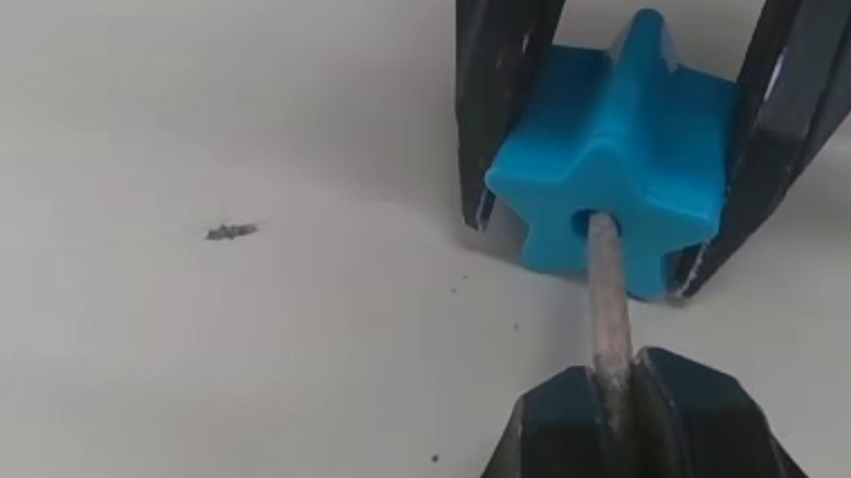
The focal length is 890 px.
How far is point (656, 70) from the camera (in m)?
0.128
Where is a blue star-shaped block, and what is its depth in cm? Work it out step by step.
Position in the image: (620, 135)
Edge pixels: (528, 107), (722, 206)
Size in the image = sqrt((722 - 528)**2 + (206 - 107)**2) = 218 px
Physical size ~ 3.0 cm
Depth = focal length * physical size / size in the image = 890 * 3.0 / 218 = 12.2 cm
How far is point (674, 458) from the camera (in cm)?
7.3
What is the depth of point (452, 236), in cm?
13.7
